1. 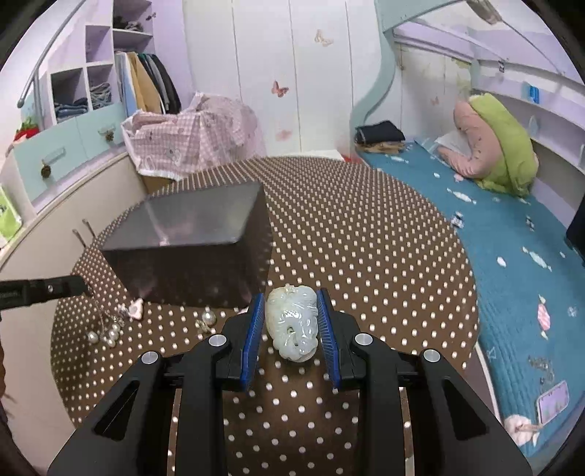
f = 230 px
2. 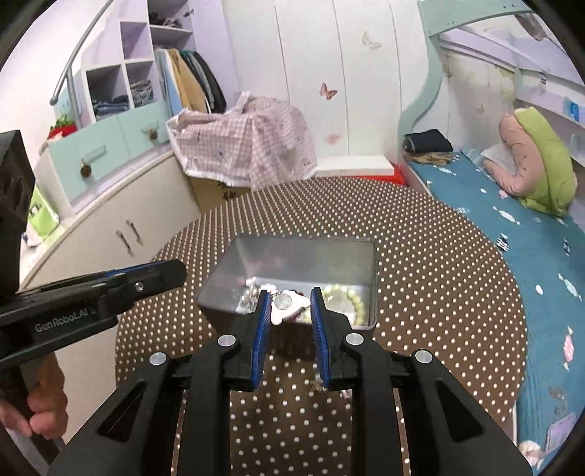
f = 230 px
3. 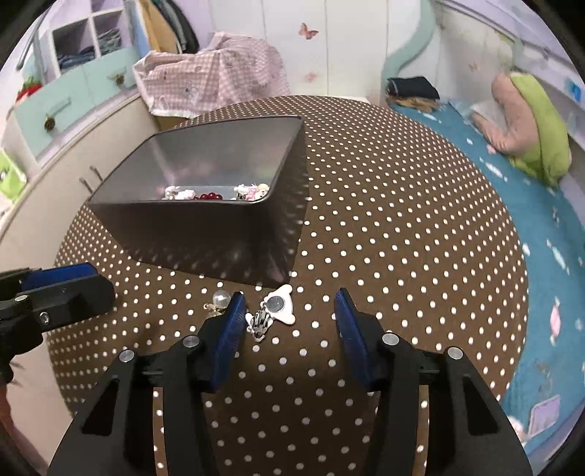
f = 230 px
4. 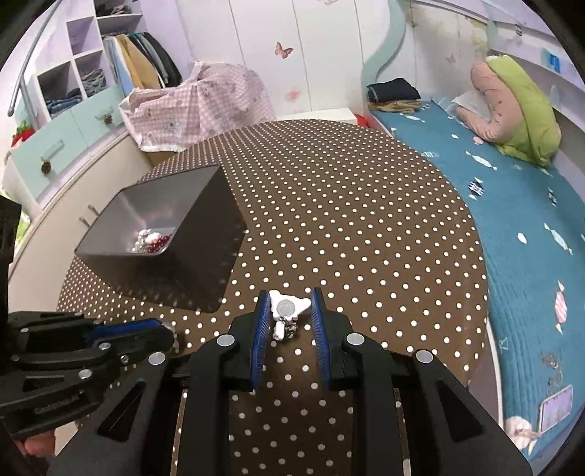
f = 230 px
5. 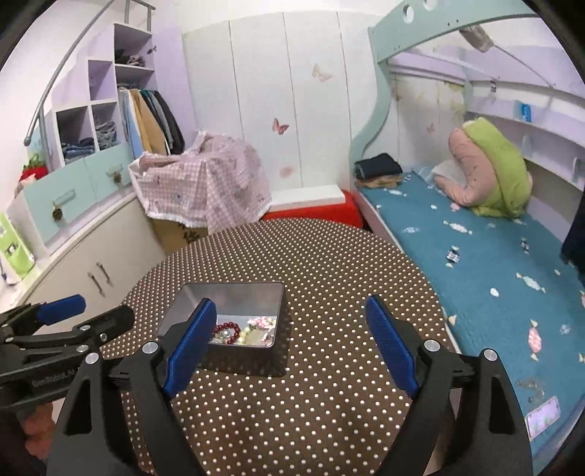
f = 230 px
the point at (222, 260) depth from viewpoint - 45.4cm.
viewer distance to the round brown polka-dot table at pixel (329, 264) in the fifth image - 39.5cm.
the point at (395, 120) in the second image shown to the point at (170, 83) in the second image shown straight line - 149.1cm.
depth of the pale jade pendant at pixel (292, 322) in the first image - 11.3cm.
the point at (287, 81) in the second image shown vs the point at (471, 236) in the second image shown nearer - The point at (471, 236) in the second image shown.
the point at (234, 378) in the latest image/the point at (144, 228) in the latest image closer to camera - The point at (234, 378) in the latest image.
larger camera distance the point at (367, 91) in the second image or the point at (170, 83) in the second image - The point at (367, 91) in the second image.
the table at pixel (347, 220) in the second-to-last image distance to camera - 19.3cm.
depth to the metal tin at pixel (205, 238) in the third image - 10.6cm.
